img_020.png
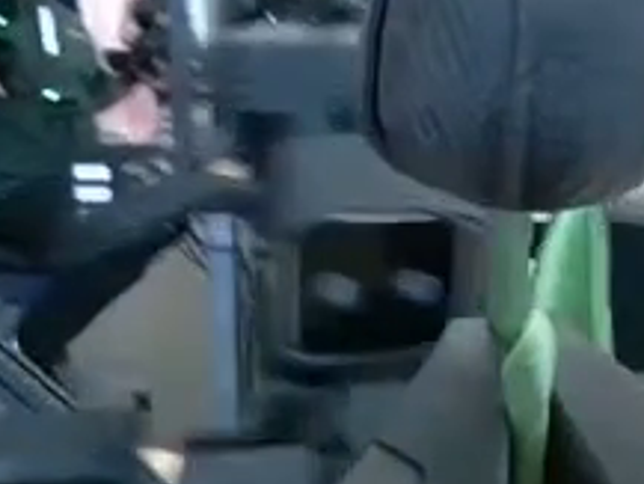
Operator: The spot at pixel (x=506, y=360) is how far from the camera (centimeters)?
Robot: 9.2 cm
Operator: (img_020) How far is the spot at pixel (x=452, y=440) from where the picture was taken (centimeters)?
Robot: 7.5 cm
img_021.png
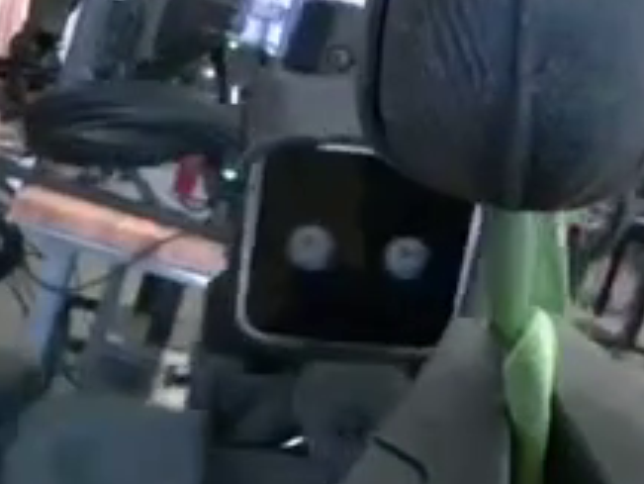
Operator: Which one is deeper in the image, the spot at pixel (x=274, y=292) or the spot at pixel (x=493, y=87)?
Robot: The spot at pixel (x=274, y=292)
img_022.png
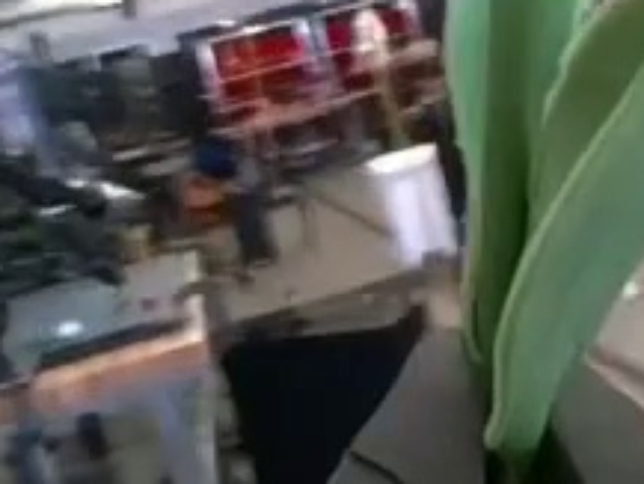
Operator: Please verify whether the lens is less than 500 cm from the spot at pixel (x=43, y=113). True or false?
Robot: True
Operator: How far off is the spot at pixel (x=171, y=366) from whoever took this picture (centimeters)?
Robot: 189.4 cm
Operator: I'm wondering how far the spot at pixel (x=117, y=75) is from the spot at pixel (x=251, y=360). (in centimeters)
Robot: 281.5 cm
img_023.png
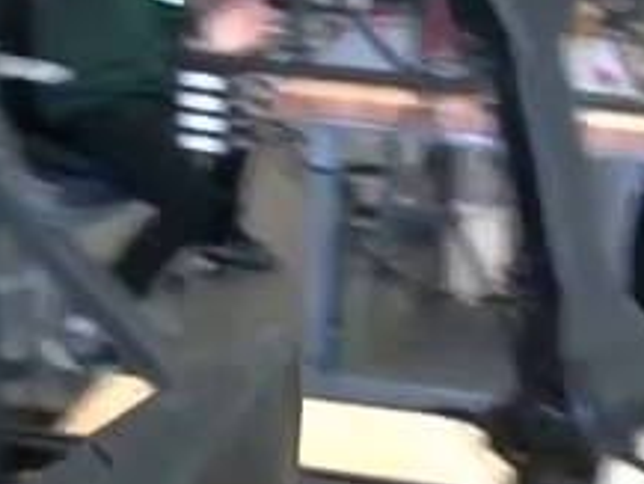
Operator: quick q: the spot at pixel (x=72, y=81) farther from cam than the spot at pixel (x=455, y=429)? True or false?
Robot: True
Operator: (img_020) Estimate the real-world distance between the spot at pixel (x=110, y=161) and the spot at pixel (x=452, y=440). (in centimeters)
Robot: 215.8 cm
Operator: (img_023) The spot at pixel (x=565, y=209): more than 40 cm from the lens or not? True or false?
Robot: True
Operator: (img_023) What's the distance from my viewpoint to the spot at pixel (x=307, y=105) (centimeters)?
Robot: 198.8 cm
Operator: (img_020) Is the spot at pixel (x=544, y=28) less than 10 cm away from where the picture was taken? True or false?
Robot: True
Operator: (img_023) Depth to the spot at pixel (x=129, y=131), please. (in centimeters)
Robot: 210.7 cm
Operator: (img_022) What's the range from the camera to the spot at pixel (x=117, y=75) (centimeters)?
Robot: 520.1 cm
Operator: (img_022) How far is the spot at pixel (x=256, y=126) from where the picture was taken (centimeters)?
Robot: 535.2 cm
